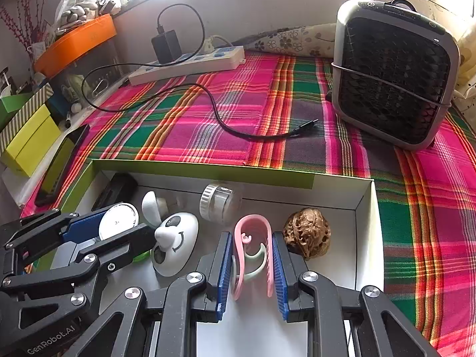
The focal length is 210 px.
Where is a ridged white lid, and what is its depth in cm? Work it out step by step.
Location: (219, 204)
Edge pixels: (213, 222), (226, 184)
Size in pixels = sqrt((226 - 213)^2 + (222 - 184)^2) = 40 px
True size: about 2.5 cm
Depth = focal length * true size / size in pixels = 210 * 2.5 / 40 = 13.1 cm
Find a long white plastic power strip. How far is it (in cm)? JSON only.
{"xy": [187, 66], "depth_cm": 31.7}
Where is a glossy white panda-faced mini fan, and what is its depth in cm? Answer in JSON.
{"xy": [176, 244], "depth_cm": 11.2}
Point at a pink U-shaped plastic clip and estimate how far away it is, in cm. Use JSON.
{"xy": [251, 227], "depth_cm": 12.1}
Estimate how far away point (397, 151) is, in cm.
16.2
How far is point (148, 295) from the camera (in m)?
0.068
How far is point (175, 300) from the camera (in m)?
0.063
